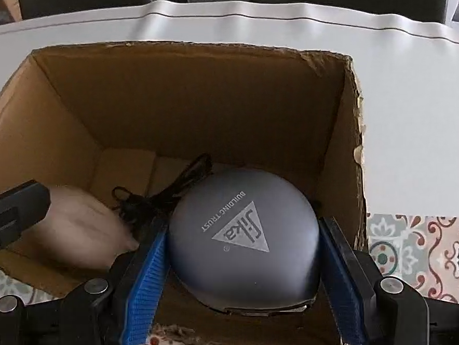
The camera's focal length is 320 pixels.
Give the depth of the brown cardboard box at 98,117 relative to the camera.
The camera is 10.3 inches from the brown cardboard box at 98,117.

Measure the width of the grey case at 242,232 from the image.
I'd put it at 2.0 inches.

